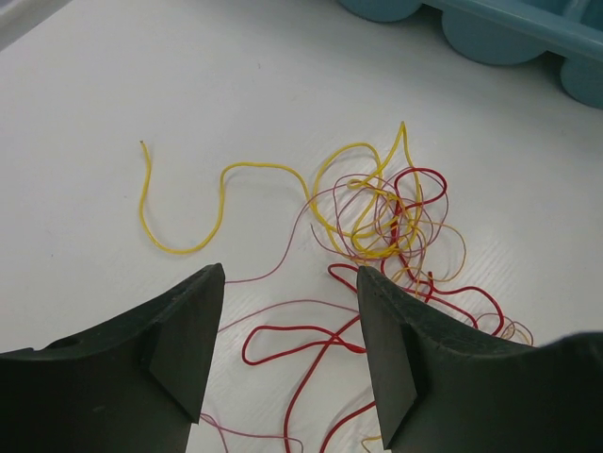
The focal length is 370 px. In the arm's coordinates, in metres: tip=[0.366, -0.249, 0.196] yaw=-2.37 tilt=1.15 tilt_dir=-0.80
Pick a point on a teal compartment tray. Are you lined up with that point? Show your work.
Teal compartment tray: pixel (493, 32)
Spot straight below the gripper: (296, 303)
Offset right in the picture: about 0.175 m
Offset up in the picture: about 0.232 m
Picture right, in the arm's axes = (cos(yaw), sin(yaw)) = (cos(-2.37), sin(-2.37)) = (-0.717, -0.697)
Picture up, in the arm's axes = (-sin(yaw), cos(yaw)) = (0.697, -0.717)
Move = offset right * picture right + offset up * picture up = 0.175 * (-0.717, -0.697) + 0.232 * (0.697, -0.717) = (0.036, -0.288) m
New position = tip + move = (0.366, -0.249) + (0.036, -0.288) = (0.402, -0.537) m
Distance to move = sqrt(0.036^2 + (-0.288)^2) = 0.290 m
Lined up (within 0.02 m)? 0.290 >= 0.02, so no
